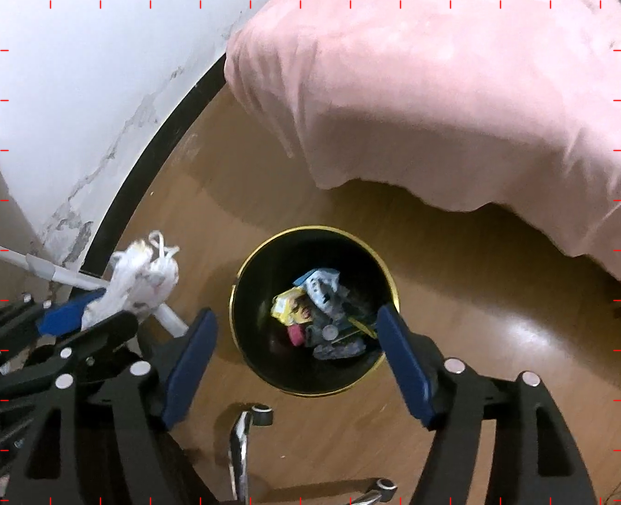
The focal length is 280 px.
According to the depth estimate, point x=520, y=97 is 7.8 in from the camera.
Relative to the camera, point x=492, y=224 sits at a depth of 21.6 in.
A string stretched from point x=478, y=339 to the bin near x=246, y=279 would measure 18.8 in.
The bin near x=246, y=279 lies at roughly 16.6 in from the camera.
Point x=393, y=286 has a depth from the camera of 13.7 in.
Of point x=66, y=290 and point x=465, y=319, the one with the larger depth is point x=66, y=290.
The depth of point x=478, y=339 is 19.6 in.
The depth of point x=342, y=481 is 19.0 in.
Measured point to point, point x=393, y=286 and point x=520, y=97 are 10.8 in apart.
